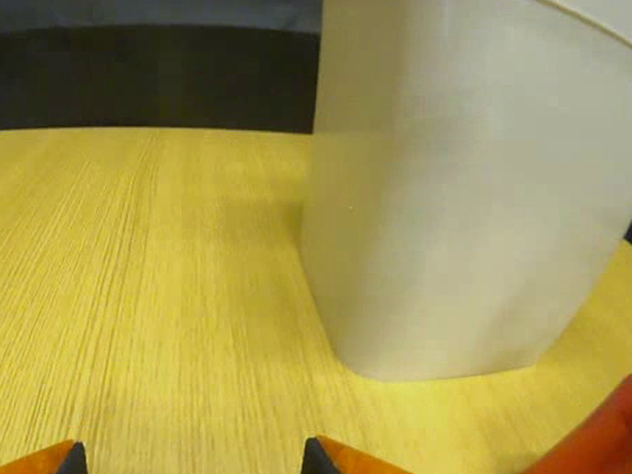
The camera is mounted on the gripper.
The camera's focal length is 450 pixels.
[request] Looking at this photo, what's the depth of point <63, 89>, in cm? Answer in JSON.
[reply] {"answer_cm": 49.9}
[request] What's the camera depth reading for point <488, 455>, in cm? Answer in JSON.
[reply] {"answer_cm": 19.8}
[request] At what distance from the camera does point <45, 157> appear, in cm? Answer in JSON.
[reply] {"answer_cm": 43.0}
[request] From where the camera is, is point <401, 32> the more distant one compared to point <14, 27>? Answer in JSON.
[reply] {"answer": false}
[request] What's the 3D distance point <45, 157> to point <488, 455>, in cm? Answer in JSON.
[reply] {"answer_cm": 52.1}
[request] How long would a straight line from point <232, 85> to point <63, 89> be, in cm? Answer in JSON.
[reply] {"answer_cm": 23.2}
